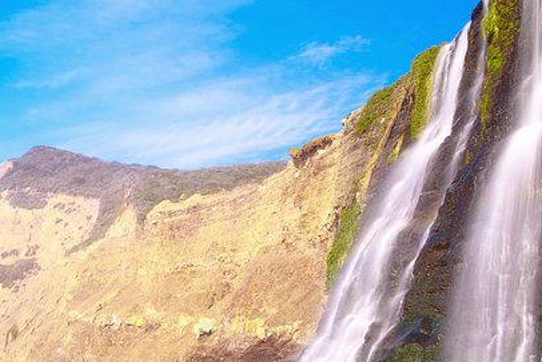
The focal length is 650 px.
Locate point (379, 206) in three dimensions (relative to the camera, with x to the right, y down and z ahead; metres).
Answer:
(3.85, 0.91, 22.84)

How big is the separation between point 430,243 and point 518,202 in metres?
2.54

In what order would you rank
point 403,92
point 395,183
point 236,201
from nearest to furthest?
point 395,183 → point 403,92 → point 236,201

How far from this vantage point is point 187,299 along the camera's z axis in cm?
3591

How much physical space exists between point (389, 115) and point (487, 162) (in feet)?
42.2

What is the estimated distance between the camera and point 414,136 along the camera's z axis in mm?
23650

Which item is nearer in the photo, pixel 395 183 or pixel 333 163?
pixel 395 183

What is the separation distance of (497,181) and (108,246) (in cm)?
3796

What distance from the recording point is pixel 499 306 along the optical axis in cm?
1313

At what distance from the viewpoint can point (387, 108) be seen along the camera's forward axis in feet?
97.1

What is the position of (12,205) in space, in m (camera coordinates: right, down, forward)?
(-31.25, 2.94, 78.14)

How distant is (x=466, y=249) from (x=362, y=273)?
5.53m

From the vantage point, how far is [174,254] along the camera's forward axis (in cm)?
3939

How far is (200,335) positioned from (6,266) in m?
42.3

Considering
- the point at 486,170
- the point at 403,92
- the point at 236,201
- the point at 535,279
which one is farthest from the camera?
the point at 236,201

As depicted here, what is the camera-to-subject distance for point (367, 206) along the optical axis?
2422cm

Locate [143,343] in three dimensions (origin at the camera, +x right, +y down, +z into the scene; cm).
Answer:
(-702, 897, 3517)

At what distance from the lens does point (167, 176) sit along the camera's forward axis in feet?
216

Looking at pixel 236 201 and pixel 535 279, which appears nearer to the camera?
pixel 535 279

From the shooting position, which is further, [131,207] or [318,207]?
[131,207]

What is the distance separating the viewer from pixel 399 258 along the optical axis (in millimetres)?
18026

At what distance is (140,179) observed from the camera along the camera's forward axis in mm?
70962

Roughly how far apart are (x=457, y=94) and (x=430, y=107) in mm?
1985
